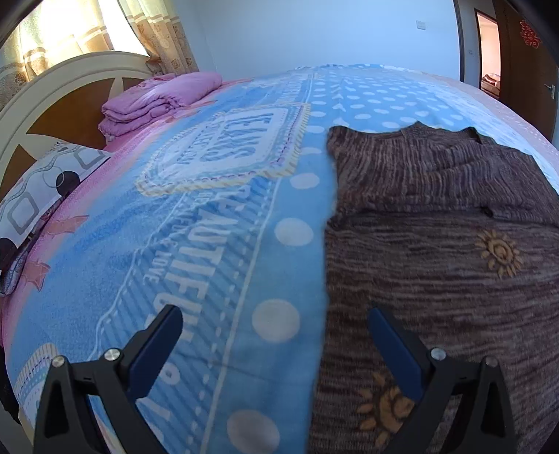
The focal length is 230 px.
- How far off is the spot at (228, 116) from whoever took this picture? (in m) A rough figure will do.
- ~0.46 m
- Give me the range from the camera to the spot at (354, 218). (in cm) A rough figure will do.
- ~18 cm
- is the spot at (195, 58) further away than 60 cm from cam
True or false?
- true
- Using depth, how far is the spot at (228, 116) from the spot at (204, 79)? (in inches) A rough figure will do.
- ~28 in
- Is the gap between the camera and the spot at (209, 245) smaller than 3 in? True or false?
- false
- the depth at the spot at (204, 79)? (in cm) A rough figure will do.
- ~90 cm
